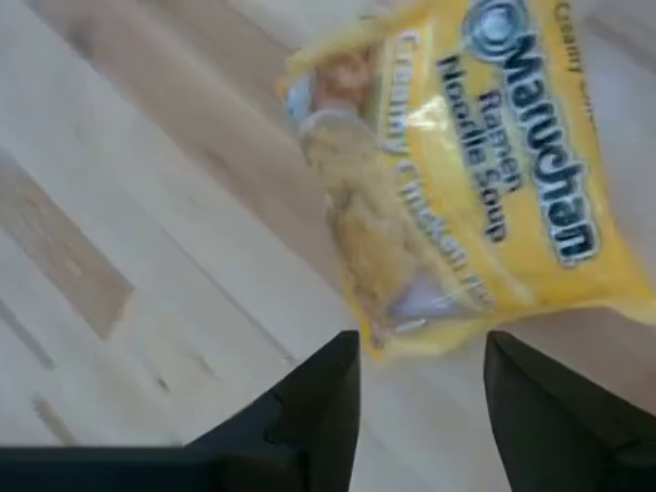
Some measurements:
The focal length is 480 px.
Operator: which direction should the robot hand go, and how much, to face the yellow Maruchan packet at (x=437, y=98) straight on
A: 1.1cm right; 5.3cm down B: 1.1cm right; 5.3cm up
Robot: B
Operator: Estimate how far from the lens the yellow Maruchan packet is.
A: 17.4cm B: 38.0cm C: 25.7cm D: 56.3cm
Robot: A
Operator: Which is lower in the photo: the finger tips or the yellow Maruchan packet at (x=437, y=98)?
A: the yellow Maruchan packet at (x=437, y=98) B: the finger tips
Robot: B
